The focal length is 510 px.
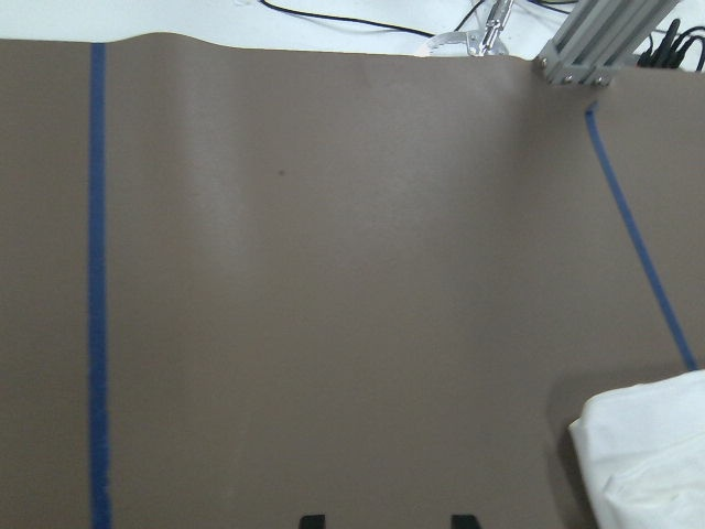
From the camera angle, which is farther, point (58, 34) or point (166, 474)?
point (58, 34)

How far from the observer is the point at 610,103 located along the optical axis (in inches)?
18.34

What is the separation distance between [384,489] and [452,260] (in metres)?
0.159

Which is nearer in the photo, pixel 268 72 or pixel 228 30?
pixel 268 72

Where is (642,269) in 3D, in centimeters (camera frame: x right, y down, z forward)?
(22.5, 0.1, 39.7)

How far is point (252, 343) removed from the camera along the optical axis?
1.026ft

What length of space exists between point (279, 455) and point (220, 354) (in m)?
0.068

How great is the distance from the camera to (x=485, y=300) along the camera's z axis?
0.358 meters

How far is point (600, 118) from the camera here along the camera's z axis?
45.5 centimetres

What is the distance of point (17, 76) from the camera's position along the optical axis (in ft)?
1.154

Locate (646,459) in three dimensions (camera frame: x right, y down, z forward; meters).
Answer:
(0.191, 0.125, 0.333)

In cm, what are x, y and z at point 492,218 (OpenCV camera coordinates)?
(10.6, -3.7, 38.7)

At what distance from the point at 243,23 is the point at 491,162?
0.323 meters

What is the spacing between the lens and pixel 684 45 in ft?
1.970

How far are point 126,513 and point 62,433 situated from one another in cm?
5.5

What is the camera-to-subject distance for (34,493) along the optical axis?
26.1cm

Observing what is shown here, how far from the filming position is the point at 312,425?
0.300 m

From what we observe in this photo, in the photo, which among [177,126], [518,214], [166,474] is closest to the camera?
[166,474]

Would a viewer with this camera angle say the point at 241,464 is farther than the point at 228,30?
No

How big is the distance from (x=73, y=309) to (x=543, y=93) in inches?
15.99

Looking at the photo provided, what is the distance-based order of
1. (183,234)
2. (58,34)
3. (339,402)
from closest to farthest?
(339,402) → (183,234) → (58,34)

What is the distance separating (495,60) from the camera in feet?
1.492

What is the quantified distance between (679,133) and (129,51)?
47.6cm
